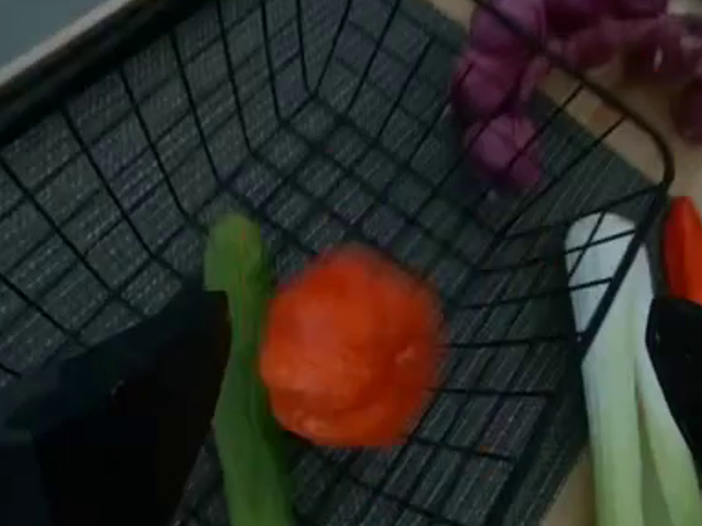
Give me the side offset to the green cucumber at 242,383, measured from the fingertips. Tell me briefly. Answer: 0.083 meters to the left, more or less.
what correction lines the end effector up with the round red-orange fruit at 352,349? horizontal and vertical
Tell me briefly. Answer: Approximately 0.026 meters to the left and 0.057 meters down.
how far in front of the tool tip is the round red-orange fruit at 352,349, along the approach
Tell me briefly. Answer: 0.085 meters in the pointing direction.
how far forward along the approach axis is the green cucumber at 242,383 relative to the finger tips
Tell me briefly. Answer: 0.141 meters in the pointing direction.
Find how much the green cucumber at 242,383 is above or below the end effector axis, per the wrist camera. Answer in a sentence. Answer: The green cucumber at 242,383 is 0.111 meters down.
